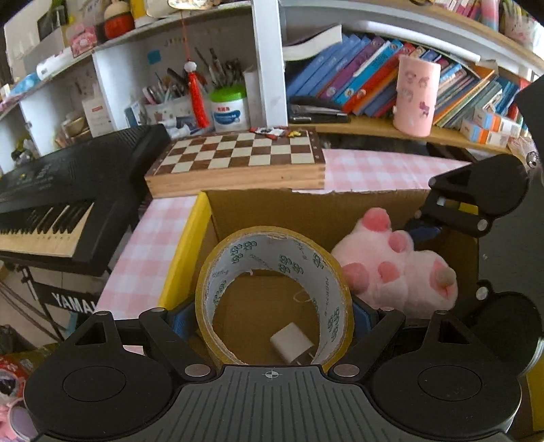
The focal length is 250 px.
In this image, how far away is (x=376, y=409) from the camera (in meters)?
0.044

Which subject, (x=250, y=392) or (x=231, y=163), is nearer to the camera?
(x=250, y=392)

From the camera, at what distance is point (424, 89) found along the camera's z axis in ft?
1.159

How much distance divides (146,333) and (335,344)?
0.261ft

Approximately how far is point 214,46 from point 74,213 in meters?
0.533

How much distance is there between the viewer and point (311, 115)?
46.2cm

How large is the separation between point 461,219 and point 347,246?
0.269ft

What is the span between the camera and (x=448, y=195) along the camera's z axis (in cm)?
14.5

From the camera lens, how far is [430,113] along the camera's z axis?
38.5cm

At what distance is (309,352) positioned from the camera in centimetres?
18.9

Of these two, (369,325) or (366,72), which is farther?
(366,72)

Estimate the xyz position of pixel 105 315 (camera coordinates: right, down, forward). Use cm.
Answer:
(-6.6, 3.2, 8.0)

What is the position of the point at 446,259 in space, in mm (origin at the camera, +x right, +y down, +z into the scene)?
(166, 25, 202)

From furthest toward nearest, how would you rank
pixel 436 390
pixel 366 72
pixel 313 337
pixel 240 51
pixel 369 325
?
pixel 240 51 > pixel 366 72 > pixel 313 337 > pixel 369 325 > pixel 436 390

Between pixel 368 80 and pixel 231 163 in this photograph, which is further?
pixel 368 80

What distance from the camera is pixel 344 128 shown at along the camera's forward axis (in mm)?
456

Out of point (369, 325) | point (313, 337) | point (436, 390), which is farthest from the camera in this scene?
point (313, 337)

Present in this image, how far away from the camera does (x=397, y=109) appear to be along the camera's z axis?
42.1 centimetres

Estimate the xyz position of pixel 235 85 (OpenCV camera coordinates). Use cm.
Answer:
(-8.9, -34.4, 51.3)

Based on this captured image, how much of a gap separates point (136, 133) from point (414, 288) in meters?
0.558

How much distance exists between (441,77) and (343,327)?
22.85 inches

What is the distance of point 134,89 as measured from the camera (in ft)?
1.763

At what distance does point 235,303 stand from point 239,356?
0.183ft
